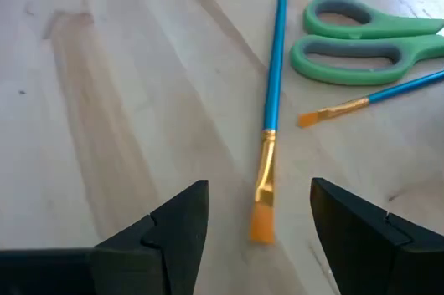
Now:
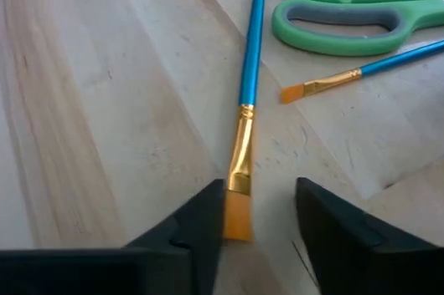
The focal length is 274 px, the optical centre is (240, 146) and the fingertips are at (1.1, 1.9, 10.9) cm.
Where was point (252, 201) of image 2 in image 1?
[274, 211]
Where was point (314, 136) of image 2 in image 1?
[328, 156]
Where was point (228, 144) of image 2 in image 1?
[254, 164]
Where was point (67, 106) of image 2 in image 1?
[120, 130]
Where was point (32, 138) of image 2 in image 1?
[93, 156]
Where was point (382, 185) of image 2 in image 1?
[386, 198]
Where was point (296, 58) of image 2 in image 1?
[311, 88]
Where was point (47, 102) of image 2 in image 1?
[104, 127]
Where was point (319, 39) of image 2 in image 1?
[331, 72]
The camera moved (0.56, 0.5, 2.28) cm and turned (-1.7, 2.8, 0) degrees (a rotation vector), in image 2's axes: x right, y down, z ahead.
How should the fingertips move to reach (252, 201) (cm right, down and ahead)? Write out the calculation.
In image 1: (274, 211)
Lens distortion: small
Corrected for the turn = (274, 211) rotated by (1.7, -2.8, 0) degrees = (260, 202)
Disparity in x = 260 - 252 = 8 px, too small to triangulate
Depth ~ 10.2 cm
Right of the camera = (x - centre x) * depth / focal length = (252 - 240) * 10.2 / 274 = 0.4 cm
Down from the camera = (y - centre y) * depth / focal length = (201 - 146) * 10.2 / 274 = 2.0 cm
Offset = (right, down, depth) - fingertips = (0.4, 2.0, 10.2) - (1.1, 1.9, 10.9) = (-0.7, 0.1, -0.7) cm
Would closing now pinch that exact spot? yes
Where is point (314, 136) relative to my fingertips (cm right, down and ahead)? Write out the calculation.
In image 1: (328, 156)
Lens distortion: small
Corrected for the turn = (328, 156) rotated by (1.7, -2.8, 0) degrees = (313, 148)
Disparity in y = 148 - 136 = 12 px
Pixels from centre = 148 - 146 = 2 px
Depth = (focal length * move down - pixels from centre * move ahead) / disparity = (274 * 0.5 - 2 * 2.28) / 12 = (137 - 4.56) / 12 = 132.44 / 12 = 11.0 cm
Right of the camera = (x - centre x) * depth / focal length = (314 - 240) * 11.0 / 274 = 3.0 cm
Down from the camera = (y - centre y) * depth / focal length = (136 - 146) * 11.0 / 274 = -0.4 cm
Offset = (right, down, depth) - fingertips = (3.0, -0.4, 11.0) - (1.1, 1.9, 10.9) = (1.9, -2.3, 0.1) cm
Would closing now pinch that exact spot? no
